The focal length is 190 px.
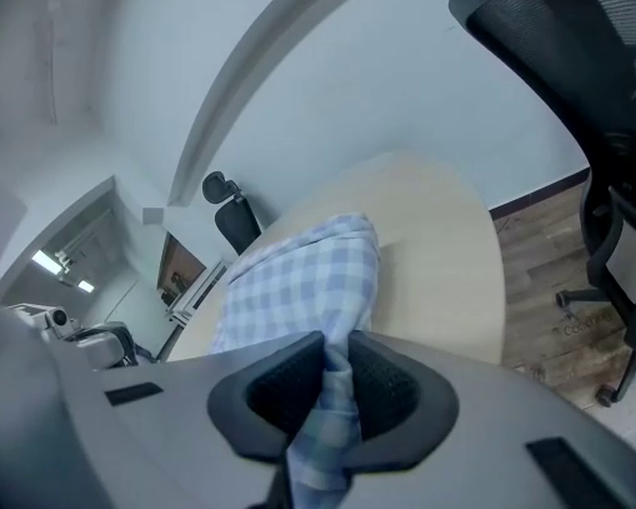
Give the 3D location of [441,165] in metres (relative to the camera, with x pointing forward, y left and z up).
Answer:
(0.209, -0.167, 0.119)

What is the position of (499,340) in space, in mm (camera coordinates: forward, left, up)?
(70, -92, -47)

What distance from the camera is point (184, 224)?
165.9 centimetres

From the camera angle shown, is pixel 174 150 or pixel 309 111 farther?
pixel 174 150

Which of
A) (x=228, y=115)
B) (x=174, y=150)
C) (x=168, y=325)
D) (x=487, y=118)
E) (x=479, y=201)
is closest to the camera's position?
(x=479, y=201)

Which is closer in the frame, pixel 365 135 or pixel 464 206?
pixel 464 206

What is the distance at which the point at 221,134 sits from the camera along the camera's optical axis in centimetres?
101.9

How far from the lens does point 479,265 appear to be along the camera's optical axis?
104 mm

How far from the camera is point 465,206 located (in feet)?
0.470

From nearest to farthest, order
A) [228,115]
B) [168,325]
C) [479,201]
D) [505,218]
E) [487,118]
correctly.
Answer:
[479,201], [487,118], [505,218], [228,115], [168,325]

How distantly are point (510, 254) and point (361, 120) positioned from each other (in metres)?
0.958

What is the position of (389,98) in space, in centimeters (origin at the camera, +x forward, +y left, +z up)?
(62.6, -29.7, 67.2)

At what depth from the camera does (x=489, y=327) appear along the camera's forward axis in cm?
7.8

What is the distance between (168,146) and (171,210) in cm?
73.1

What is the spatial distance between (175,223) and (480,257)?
7.225 feet

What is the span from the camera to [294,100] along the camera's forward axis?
76.4 cm

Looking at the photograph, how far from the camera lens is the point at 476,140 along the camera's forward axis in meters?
0.596

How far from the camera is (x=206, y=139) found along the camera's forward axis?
1073mm

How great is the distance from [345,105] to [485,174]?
762 millimetres

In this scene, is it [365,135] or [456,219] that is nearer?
[456,219]

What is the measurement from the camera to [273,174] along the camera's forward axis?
111.4 cm

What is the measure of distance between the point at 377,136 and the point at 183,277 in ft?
13.112

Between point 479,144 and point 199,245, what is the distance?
2.304m
